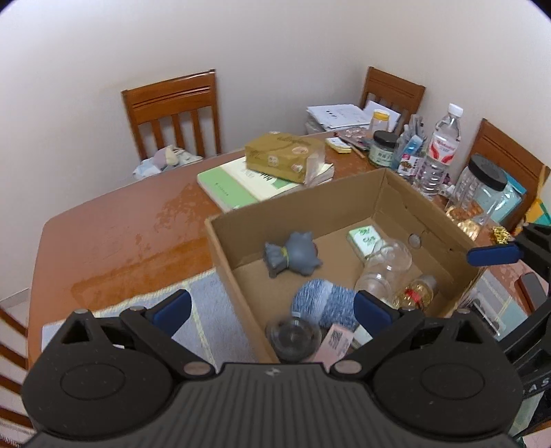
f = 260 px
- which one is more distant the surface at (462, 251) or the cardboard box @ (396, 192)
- the cardboard box @ (396, 192)
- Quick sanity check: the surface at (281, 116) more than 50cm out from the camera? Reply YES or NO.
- YES
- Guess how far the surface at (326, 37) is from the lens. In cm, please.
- 101.2cm
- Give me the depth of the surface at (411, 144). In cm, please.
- 47.6cm
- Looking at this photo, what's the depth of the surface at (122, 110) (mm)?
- 823mm
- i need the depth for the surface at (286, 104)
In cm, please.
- 119.2cm
